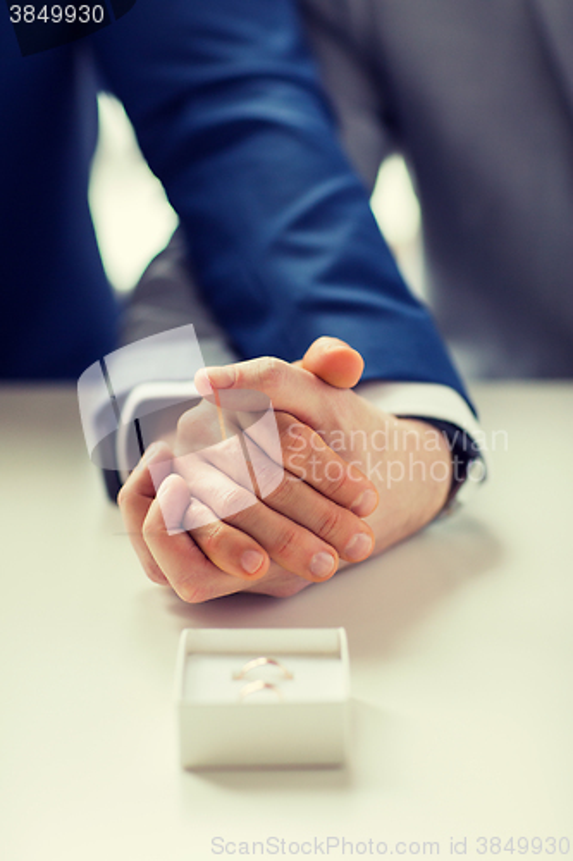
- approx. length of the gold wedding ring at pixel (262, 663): 2.2 centimetres
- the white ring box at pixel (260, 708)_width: 6.1 centimetres
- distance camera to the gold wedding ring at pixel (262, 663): 43.9 centimetres
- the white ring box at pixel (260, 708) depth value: 40.7 centimetres
